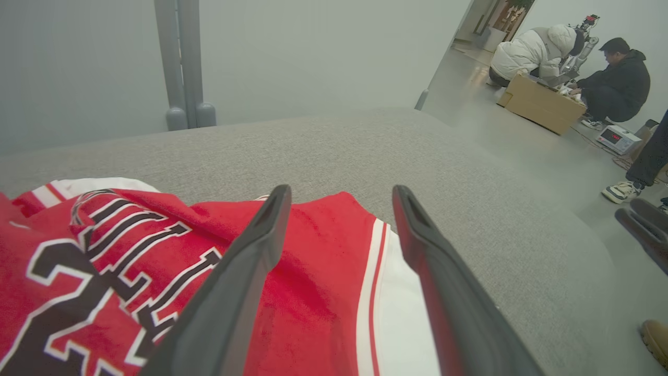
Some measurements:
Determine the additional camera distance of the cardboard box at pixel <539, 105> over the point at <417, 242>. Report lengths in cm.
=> About 193.5 centimeters.
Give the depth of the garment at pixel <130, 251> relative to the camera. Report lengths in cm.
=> About 14.5 centimeters.
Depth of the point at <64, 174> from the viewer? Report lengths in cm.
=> About 22.0 centimeters.
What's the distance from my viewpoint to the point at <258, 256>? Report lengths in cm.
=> About 7.4 centimeters.
